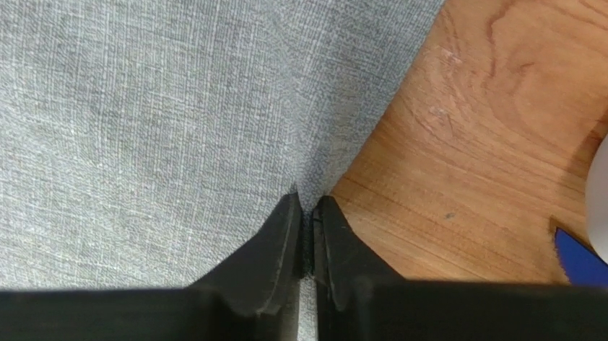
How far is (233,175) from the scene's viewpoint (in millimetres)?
151

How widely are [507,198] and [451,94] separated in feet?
0.128

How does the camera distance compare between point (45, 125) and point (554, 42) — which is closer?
point (554, 42)

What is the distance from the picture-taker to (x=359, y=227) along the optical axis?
0.508ft

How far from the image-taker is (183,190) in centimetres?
15.4

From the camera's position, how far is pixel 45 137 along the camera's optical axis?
151 mm

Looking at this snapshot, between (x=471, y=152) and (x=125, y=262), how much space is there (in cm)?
12.4

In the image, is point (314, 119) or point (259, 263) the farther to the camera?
point (314, 119)

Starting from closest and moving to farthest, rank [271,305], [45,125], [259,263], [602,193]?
[271,305], [259,263], [602,193], [45,125]

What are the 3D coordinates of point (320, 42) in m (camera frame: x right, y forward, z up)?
(0.005, 0.126, 0.035)

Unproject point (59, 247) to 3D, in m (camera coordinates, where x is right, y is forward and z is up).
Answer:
(-0.088, 0.168, -0.028)

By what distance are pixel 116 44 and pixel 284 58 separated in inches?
1.99

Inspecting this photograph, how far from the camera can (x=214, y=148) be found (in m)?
0.148

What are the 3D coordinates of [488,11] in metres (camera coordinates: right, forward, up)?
(0.050, 0.124, 0.043)

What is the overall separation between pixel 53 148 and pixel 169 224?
45mm

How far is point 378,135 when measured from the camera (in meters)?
0.141

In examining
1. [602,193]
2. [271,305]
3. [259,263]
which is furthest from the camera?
[602,193]

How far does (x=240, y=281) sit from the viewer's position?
8.3 centimetres

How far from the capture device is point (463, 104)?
0.135 meters

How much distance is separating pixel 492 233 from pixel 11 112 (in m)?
0.160

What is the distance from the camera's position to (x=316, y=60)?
128mm

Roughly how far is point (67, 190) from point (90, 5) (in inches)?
2.50

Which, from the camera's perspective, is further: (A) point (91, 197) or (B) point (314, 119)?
(A) point (91, 197)
